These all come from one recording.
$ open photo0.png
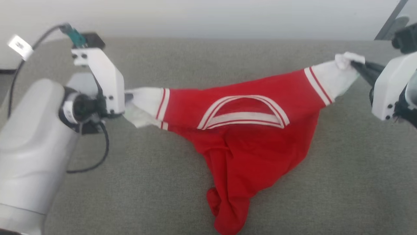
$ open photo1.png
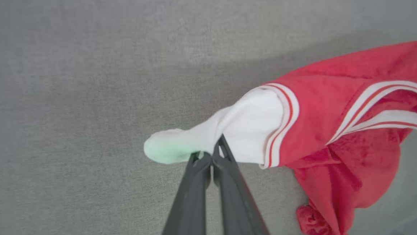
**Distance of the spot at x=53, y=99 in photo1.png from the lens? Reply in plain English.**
21.5 cm from the camera.

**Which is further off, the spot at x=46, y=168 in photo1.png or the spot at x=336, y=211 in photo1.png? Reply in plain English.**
That would be the spot at x=336, y=211 in photo1.png.

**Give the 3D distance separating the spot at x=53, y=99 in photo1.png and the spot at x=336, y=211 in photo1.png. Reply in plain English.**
Roughly 40.6 cm in a straight line.

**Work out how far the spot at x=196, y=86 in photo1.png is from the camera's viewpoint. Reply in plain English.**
Roughly 24.3 cm from the viewpoint.

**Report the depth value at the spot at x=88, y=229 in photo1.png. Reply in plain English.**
Close to 21.9 cm.

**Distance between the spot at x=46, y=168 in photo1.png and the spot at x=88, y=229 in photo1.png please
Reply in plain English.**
Around 9.0 cm, point to point.

